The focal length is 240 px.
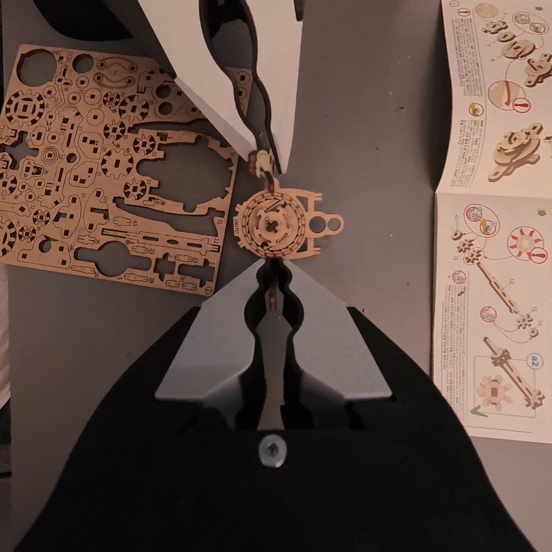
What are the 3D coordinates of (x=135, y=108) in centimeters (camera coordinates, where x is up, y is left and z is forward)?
(12.1, 10.2, 18.0)

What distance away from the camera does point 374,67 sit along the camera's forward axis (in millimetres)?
178

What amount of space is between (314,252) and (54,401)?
0.651 feet

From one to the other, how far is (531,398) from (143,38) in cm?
28.0

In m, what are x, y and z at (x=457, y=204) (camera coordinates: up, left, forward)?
(0.047, -0.120, 0.163)

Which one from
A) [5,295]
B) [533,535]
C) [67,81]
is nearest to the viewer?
[533,535]

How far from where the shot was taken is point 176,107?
0.178 m

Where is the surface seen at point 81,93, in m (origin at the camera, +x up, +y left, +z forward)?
(0.134, 0.143, 0.183)

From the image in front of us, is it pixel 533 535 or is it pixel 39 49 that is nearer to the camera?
pixel 533 535

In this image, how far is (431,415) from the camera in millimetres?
59

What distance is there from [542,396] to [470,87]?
0.198m

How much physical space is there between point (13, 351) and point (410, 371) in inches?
9.44

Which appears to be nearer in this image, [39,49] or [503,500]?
[503,500]

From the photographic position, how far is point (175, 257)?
0.545 ft

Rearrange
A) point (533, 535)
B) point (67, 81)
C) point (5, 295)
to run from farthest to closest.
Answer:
1. point (5, 295)
2. point (67, 81)
3. point (533, 535)

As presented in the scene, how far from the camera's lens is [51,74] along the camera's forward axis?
0.188 meters

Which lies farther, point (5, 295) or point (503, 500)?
point (5, 295)

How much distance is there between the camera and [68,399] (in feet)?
0.530

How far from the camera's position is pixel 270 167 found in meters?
0.141

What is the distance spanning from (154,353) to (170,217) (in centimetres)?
12.1

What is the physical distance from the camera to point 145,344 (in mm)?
164

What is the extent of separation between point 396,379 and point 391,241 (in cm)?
11.8

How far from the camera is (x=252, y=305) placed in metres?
0.098
